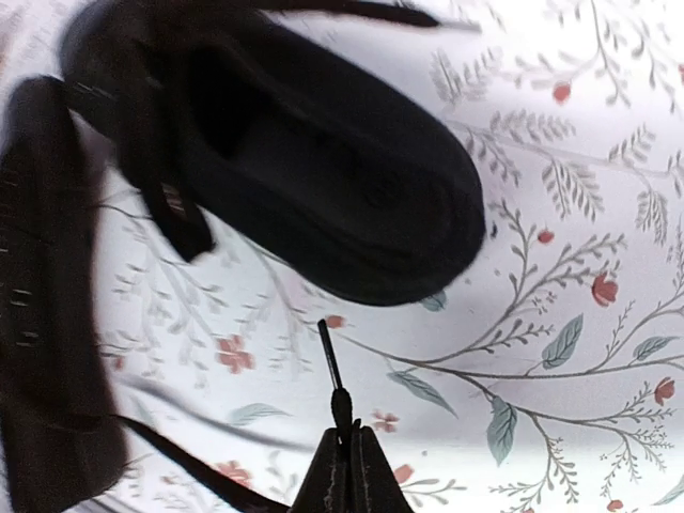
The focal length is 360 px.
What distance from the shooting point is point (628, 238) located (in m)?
0.111

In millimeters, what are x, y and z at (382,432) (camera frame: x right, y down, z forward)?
(15, 70, 132)

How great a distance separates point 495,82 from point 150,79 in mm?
123

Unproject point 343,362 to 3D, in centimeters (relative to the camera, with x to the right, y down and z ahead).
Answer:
(0.0, 4.2, 13.7)

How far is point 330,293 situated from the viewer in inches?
5.47

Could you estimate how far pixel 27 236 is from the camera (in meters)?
0.127

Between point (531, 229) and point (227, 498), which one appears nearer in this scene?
point (531, 229)

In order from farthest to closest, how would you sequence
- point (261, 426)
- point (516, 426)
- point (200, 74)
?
1. point (261, 426)
2. point (516, 426)
3. point (200, 74)

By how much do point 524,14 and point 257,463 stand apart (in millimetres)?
234

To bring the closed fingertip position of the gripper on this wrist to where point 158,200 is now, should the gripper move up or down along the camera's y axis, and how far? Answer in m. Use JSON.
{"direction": "up", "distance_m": 0.067}

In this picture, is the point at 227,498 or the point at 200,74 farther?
the point at 227,498

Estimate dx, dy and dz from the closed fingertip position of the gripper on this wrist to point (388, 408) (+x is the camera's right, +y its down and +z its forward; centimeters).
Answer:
(1.6, 0.7, 3.8)

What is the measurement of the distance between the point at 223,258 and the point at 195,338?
4.0 centimetres

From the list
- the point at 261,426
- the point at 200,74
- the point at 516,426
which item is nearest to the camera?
the point at 200,74

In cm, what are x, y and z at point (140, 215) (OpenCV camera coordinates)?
(-10.3, -2.0, 16.5)

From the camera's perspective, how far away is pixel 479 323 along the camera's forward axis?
0.411 ft

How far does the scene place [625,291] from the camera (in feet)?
0.364

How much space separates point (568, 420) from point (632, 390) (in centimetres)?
3.1

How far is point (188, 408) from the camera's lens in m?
0.154

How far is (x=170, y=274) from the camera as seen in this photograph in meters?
0.158

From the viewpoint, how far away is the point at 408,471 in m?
0.128

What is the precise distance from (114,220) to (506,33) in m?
0.211

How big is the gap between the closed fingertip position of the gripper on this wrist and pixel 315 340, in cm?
5.1

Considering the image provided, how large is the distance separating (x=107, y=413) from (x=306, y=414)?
4.73 inches

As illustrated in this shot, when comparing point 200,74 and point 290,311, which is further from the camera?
point 290,311

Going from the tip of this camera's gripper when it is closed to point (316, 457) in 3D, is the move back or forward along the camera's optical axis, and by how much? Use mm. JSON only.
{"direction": "back", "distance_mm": 18}

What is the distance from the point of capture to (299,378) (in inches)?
5.54
